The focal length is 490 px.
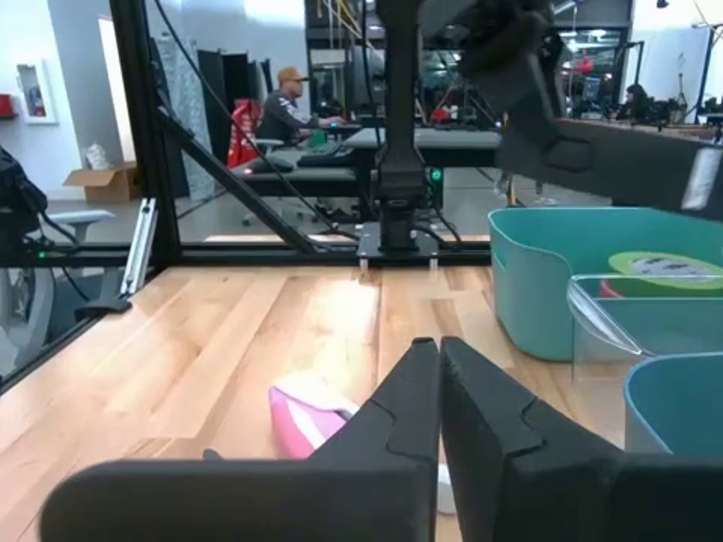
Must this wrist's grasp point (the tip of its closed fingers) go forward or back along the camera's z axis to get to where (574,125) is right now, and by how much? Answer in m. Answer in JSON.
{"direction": "forward", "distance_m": 0.202}

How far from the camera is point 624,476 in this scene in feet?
0.115

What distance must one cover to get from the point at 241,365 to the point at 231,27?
526.9 cm

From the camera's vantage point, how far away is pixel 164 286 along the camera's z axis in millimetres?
719

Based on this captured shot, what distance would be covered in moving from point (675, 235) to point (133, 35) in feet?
2.465

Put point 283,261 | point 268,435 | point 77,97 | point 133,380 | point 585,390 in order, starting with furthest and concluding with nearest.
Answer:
1. point 77,97
2. point 283,261
3. point 133,380
4. point 585,390
5. point 268,435

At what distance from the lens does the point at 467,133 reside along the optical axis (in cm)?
141.1

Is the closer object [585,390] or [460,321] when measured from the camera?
[585,390]

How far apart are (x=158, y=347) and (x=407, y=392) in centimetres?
52.1

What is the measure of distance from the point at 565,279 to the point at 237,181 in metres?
0.518

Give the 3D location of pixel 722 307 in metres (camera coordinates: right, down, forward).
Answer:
(0.333, 0.034, 0.425)

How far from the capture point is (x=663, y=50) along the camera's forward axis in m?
4.286

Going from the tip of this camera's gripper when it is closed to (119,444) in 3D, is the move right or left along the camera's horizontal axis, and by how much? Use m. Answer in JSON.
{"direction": "left", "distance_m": 0.205}

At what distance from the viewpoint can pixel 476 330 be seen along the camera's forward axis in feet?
1.828

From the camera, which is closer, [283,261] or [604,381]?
[604,381]

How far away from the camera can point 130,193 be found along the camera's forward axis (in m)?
5.166

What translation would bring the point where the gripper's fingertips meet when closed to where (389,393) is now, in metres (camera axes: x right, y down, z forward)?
(-0.014, 0.000, -0.032)

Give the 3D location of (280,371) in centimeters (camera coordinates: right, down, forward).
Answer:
(-7.8, 9.8, 48.5)

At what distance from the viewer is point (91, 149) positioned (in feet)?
16.483

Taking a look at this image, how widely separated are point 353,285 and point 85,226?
1.684 ft

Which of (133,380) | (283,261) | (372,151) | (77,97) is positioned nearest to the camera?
(133,380)

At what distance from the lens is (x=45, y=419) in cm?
42.4

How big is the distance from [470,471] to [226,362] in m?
0.458

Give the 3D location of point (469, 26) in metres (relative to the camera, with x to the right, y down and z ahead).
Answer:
(0.067, -0.152, 0.299)

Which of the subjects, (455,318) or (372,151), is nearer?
(455,318)

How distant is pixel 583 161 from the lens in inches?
12.11

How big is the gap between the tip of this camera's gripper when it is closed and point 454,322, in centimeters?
47.9
